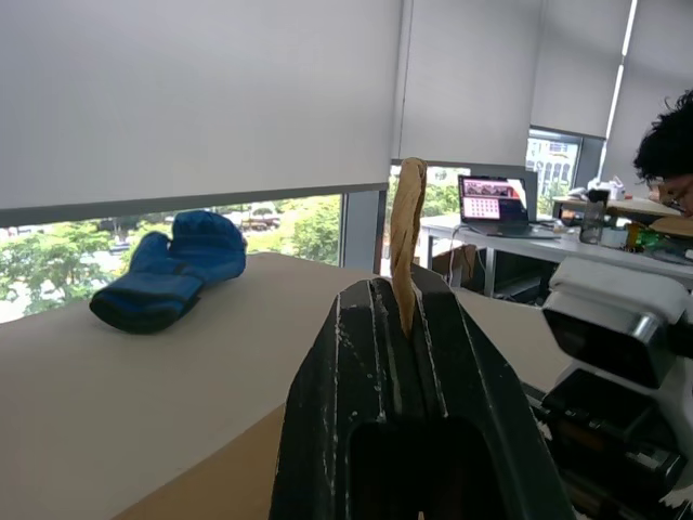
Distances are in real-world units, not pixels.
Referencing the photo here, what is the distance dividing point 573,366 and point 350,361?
6.82 inches

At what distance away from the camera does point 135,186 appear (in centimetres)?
82.7

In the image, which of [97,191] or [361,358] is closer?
[361,358]

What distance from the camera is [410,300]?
0.073m

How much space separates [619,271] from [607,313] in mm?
20

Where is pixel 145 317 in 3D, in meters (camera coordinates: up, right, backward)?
(-0.070, -0.237, -0.505)

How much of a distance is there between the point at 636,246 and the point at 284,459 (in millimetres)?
1567

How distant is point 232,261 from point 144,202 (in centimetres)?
29.1

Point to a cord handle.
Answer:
(406,238)

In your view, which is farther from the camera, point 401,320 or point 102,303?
point 102,303

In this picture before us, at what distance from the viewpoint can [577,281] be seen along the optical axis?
0.172 meters

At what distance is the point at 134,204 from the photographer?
0.827 m

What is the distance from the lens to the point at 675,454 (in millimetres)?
168

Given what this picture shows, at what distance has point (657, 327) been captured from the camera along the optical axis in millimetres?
153

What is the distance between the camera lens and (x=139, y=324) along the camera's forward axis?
19.89 inches

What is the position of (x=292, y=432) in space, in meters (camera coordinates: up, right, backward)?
(-0.025, -0.008, -0.061)

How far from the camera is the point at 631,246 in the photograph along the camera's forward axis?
4.387 ft

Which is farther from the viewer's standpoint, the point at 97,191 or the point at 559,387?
the point at 97,191
